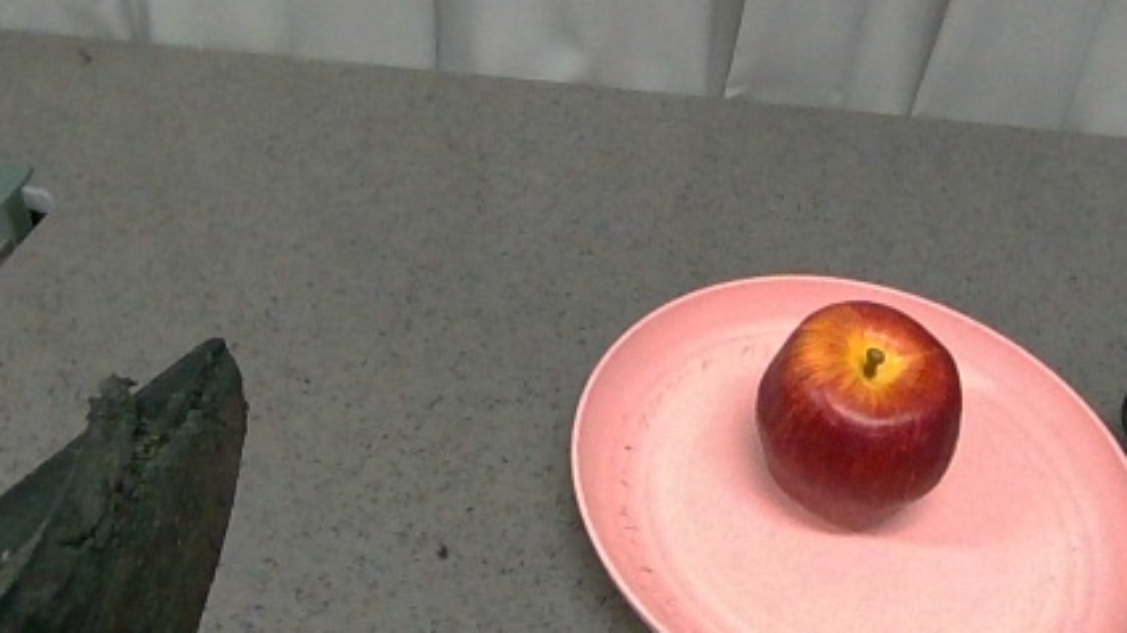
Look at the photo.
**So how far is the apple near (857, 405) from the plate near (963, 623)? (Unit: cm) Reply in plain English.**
Between the apple near (857, 405) and the plate near (963, 623), the distance is 9.3 cm.

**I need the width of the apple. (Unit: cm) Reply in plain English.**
Measured across, the apple comes to 8.2 cm.

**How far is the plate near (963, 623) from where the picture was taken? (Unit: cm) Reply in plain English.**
The z-distance from the camera to the plate near (963, 623) is 39.5 cm.

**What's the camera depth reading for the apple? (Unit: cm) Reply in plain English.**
Seen from the camera, the apple lies at a depth of 39.1 cm.

